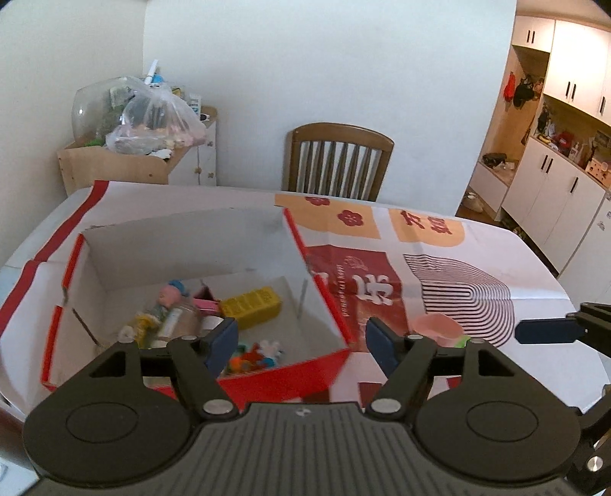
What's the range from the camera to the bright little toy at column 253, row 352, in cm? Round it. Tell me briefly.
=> The depth is 28 cm.
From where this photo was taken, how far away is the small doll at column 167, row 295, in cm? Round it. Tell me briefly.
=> The depth is 32 cm.
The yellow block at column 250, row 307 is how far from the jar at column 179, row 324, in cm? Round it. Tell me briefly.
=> Just about 9 cm.
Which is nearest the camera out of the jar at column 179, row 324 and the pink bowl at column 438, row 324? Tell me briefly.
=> Should be the jar.
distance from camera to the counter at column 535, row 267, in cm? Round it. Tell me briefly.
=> Depth: 55 cm.
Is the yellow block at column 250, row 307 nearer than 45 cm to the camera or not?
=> Yes
